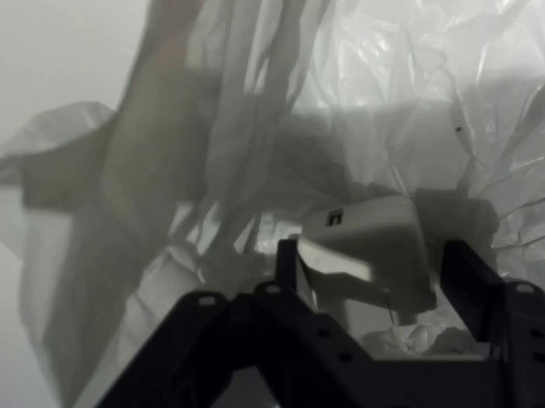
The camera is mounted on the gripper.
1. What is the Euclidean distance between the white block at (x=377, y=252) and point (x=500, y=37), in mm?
83
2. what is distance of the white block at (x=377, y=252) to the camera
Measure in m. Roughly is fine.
0.14
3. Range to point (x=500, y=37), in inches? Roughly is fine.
5
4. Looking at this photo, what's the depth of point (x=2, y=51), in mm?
184
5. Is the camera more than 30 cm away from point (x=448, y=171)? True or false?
False
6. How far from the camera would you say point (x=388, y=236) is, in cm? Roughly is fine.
13
